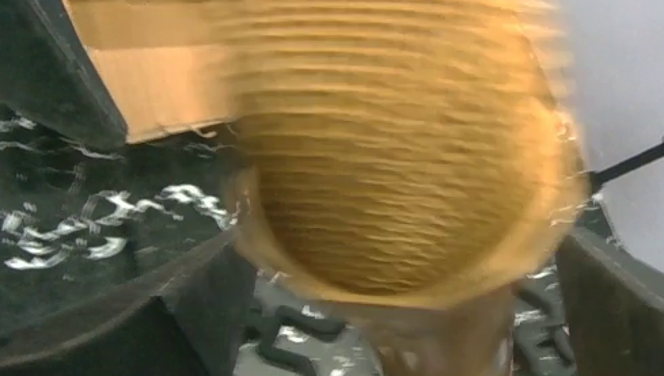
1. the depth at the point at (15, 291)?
18 inches
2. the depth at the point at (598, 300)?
4 inches
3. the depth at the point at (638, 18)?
25 inches
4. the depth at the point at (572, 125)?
29 inches
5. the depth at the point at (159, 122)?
16 inches
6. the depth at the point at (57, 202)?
20 inches
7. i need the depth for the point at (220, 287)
5 inches
